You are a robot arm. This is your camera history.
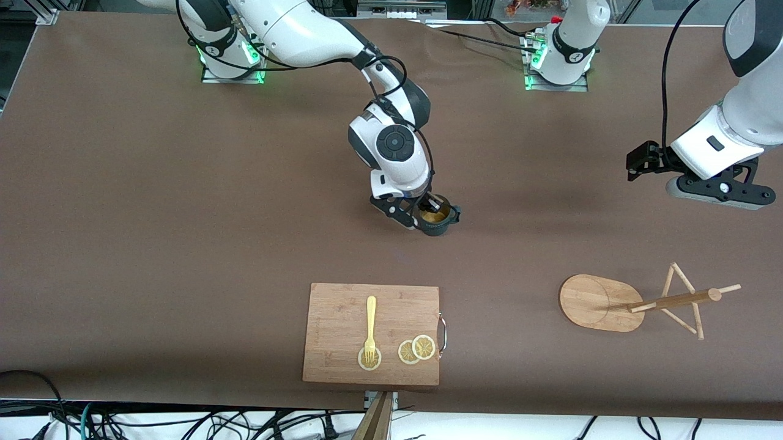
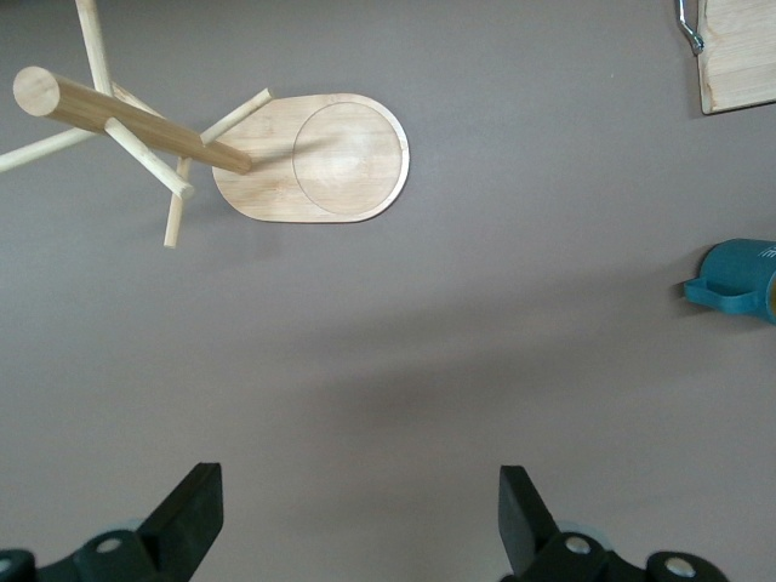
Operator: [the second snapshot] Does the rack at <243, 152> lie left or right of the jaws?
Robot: left
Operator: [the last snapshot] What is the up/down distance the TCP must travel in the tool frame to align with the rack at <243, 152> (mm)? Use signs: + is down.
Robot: -188
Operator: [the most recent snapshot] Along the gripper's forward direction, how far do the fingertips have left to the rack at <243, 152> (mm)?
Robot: 364
